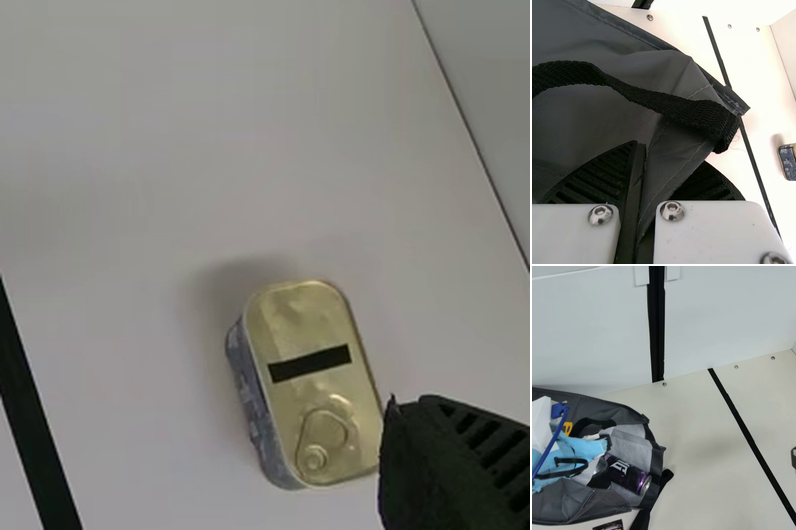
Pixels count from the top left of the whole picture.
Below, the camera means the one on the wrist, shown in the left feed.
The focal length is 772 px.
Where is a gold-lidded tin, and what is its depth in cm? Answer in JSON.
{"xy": [311, 384], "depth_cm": 37.0}
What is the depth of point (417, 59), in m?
0.48
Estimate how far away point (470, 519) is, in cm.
8.5
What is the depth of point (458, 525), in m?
0.09
